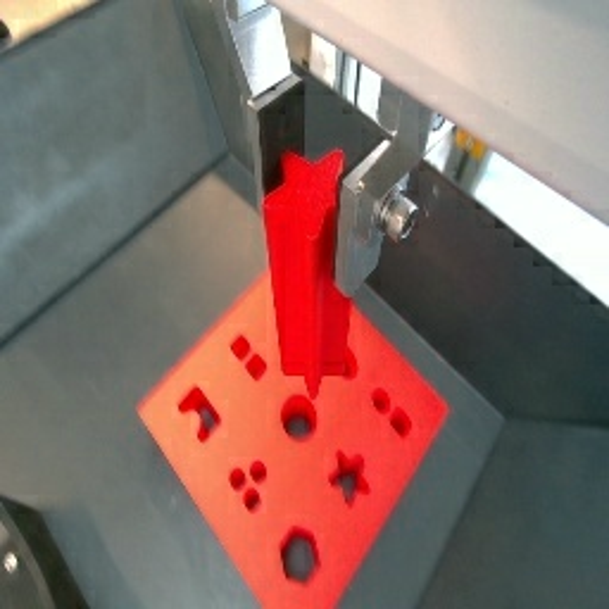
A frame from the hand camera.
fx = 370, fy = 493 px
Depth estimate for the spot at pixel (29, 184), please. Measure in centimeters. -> 46.0 centimeters.
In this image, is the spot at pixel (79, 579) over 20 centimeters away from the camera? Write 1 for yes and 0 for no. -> 1
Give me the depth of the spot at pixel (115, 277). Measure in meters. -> 0.499 meters.
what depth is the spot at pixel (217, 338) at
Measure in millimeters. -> 411 millimeters.
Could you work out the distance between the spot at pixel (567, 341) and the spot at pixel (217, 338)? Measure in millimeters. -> 346 millimeters.
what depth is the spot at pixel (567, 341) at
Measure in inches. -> 13.4 inches.
